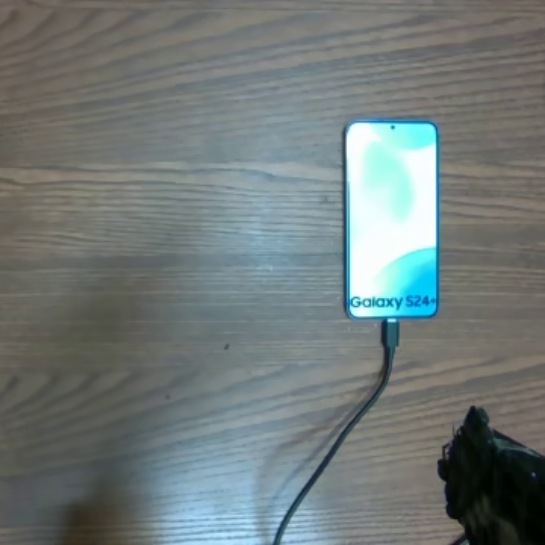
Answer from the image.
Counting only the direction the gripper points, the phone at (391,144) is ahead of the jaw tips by 12.8 in.
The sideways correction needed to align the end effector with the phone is 5.2 in right.
